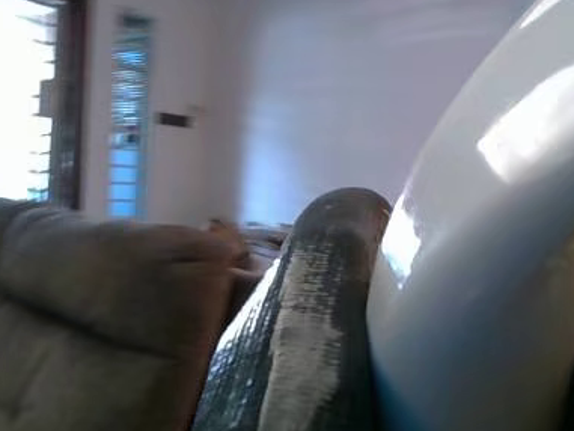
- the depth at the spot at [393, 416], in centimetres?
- 5.9 centimetres
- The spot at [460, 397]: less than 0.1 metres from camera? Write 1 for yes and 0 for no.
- 1
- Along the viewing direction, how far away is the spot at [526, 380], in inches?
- 2.2 inches
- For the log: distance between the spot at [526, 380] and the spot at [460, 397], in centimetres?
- 0.7 centimetres
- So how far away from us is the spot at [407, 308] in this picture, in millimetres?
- 57 millimetres
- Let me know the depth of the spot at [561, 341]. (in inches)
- 2.2 inches
